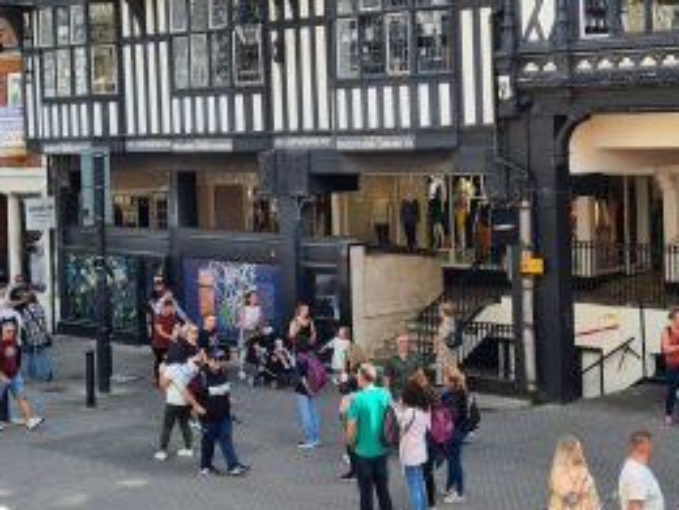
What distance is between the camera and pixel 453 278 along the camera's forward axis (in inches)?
1045

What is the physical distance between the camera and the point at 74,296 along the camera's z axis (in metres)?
31.8

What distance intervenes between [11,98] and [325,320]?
11.3m

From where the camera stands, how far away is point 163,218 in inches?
1342

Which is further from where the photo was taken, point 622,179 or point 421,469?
point 622,179

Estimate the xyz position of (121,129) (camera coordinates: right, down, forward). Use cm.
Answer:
(-413, -239, 2971)

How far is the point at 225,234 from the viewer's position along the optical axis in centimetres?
2813

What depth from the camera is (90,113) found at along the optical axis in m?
30.5

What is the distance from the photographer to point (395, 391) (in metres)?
22.8

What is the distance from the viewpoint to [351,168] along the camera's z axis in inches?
989

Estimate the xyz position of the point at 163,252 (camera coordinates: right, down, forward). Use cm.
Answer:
(-330, -6, 2947)

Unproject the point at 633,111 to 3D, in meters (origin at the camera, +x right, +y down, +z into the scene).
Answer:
(4.00, -1.95, 20.87)

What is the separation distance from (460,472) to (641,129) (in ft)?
24.5

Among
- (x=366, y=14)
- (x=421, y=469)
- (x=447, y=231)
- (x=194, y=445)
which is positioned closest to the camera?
(x=421, y=469)

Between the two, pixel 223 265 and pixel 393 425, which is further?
pixel 223 265

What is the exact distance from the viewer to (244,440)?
20.6 m

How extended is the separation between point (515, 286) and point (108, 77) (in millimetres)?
10894

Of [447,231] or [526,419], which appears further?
[447,231]

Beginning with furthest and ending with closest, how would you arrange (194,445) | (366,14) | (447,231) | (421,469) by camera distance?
(447,231) → (366,14) → (194,445) → (421,469)

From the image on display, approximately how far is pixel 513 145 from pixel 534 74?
1155mm

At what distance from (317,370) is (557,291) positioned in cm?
387

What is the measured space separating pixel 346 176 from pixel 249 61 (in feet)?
9.35

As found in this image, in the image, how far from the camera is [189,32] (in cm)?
2808
